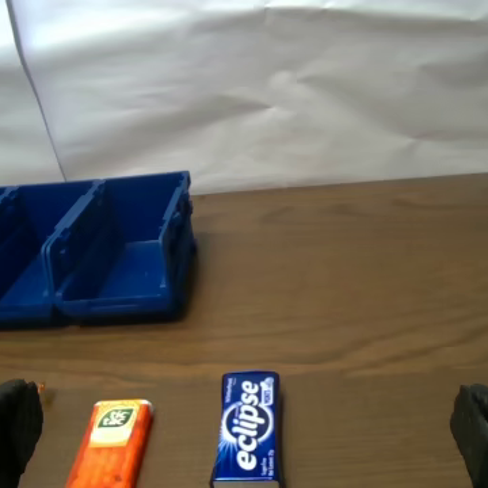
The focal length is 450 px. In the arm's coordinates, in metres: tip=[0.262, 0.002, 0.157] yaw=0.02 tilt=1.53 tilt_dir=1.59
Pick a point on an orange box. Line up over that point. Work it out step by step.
Orange box: at (110, 454)
Where the gripper would land: below the picture
Gap right in the picture ≈ -0.101 m
Gap up in the picture ≈ 0.093 m
Picture right, in the arm's axes = (cos(yaw), sin(yaw)) = (cos(0.02), sin(0.02)) = (1.000, 0.020)
Picture up, in the arm's axes = (-sin(yaw), cos(yaw)) = (-0.020, 1.000)
Move = gap right · picture right + gap up · picture up = -0.101 · (1.000, 0.020) + 0.093 · (-0.020, 1.000) = (-0.103, 0.091) m
Goal = tip + move = (0.262, 0.002) + (-0.103, 0.091) = (0.159, 0.093) m
Length of the move = √((-0.103)² + 0.091²) = 0.137 m
Lined up before moving (within 0.02 m)? 0.137 ≥ 0.02, so no
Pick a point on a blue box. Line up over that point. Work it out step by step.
Blue box: at (86, 273)
Where the gripper would land: below the picture
Gap right in the picture ≈ -0.174 m
Gap up in the picture ≈ 0.275 m
Picture right, in the arm's axes = (cos(yaw), sin(yaw)) = (cos(0.02), sin(0.02)) = (1.000, 0.020)
Picture up, in the arm's axes = (-sin(yaw), cos(yaw)) = (-0.020, 1.000)
Move = gap right · picture right + gap up · picture up = -0.174 · (1.000, 0.020) + 0.275 · (-0.020, 1.000) = (-0.179, 0.272) m
Goal = tip + move = (0.262, 0.002) + (-0.179, 0.272) = (0.083, 0.274) m
Length of the move = √((-0.179)² + 0.272²) = 0.326 m
Lined up before moving (within 0.02 m)? 0.326 ≥ 0.02, so no
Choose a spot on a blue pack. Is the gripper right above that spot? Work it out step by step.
Blue pack: at (248, 445)
Where the gripper would land: below the picture
Gap right in the picture ≈ -0.017 m
Gap up in the picture ≈ 0.090 m
Picture right, in the arm's axes = (cos(yaw), sin(yaw)) = (cos(0.02), sin(0.02)) = (1.000, 0.020)
Picture up, in the arm's axes = (-sin(yaw), cos(yaw)) = (-0.020, 1.000)
Move = gap right · picture right + gap up · picture up = -0.017 · (1.000, 0.020) + 0.090 · (-0.020, 1.000) = (-0.019, 0.090) m
Goal = tip + move = (0.262, 0.002) + (-0.019, 0.090) = (0.243, 0.092) m
Length of the move = √((-0.019)² + 0.090²) = 0.092 m
Lined up (within 0.02 m)? 0.092 ≥ 0.02, so no
